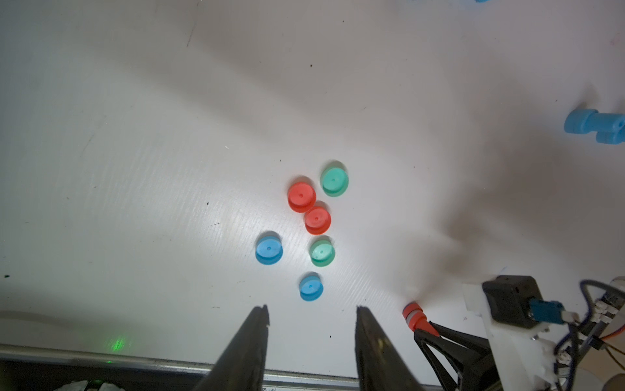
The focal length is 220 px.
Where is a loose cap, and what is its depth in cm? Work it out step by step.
Location: (316, 220)
Opposite edges: (307, 230), (328, 211)
Size in the image = √((328 - 307)² + (230 - 211)²) = 28 px
Real size ≈ 2.7 cm
Distance from the camera = focal length · real size / size in the image = 220 · 2.7 / 28 = 21.2 cm
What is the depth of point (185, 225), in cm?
18.7
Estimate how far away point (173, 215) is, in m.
0.18
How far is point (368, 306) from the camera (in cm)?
27.5
